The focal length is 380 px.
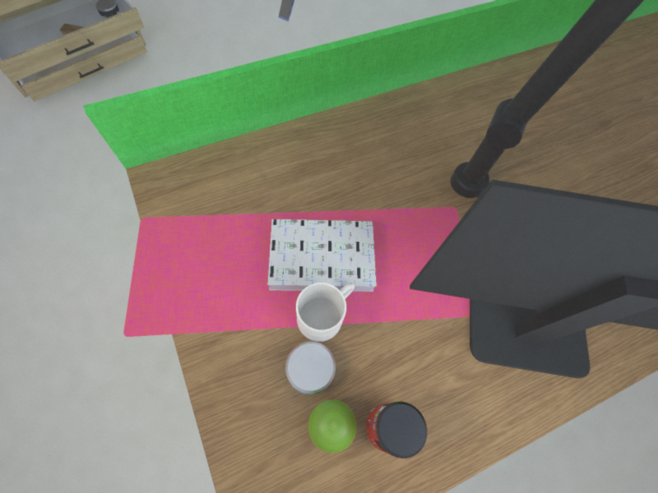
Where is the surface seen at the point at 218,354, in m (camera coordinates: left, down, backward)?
(0.196, 0.192, -0.673)

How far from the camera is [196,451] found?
118.5 centimetres

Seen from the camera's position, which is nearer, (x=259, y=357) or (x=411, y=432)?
(x=411, y=432)

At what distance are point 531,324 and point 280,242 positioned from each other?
0.475 metres

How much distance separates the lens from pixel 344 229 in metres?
0.753

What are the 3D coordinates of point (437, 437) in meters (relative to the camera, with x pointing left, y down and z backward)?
(-0.182, 0.322, -0.637)

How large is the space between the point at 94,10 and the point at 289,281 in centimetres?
174.0

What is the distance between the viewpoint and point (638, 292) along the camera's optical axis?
1.515 feet

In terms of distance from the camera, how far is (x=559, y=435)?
4.142 feet

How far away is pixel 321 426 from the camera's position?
1.882ft

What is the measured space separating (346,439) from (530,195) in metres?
0.434

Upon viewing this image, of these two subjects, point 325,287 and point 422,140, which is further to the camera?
point 422,140

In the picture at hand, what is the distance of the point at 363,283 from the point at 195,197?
40.0 centimetres

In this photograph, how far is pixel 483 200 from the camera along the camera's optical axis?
0.375 m

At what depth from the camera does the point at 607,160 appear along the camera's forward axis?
0.906 metres

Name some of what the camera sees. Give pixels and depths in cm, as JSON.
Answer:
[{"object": "monitor", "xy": [548, 272], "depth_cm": 49.8}, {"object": "mug", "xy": [322, 310], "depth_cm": 71.2}, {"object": "can", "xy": [397, 429], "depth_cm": 53.9}, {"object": "book", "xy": [322, 254], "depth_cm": 72.9}]

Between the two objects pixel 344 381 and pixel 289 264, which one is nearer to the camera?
pixel 344 381

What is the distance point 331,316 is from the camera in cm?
70.8
